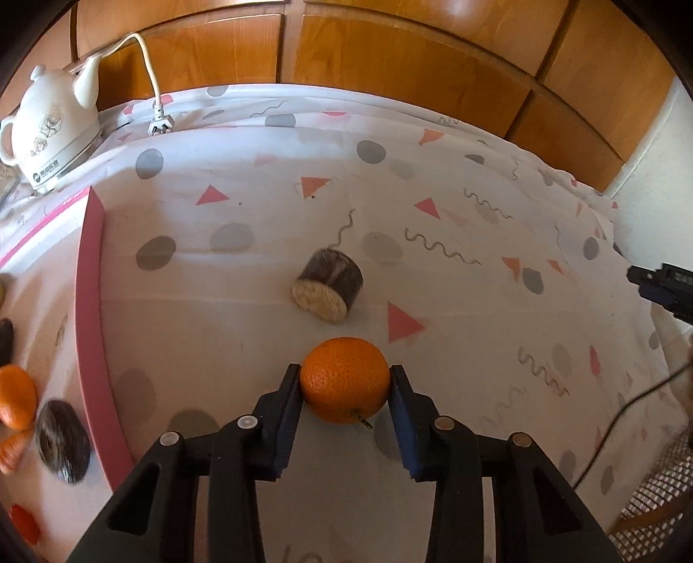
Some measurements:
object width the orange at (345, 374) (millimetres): 35
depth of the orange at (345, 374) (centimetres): 9
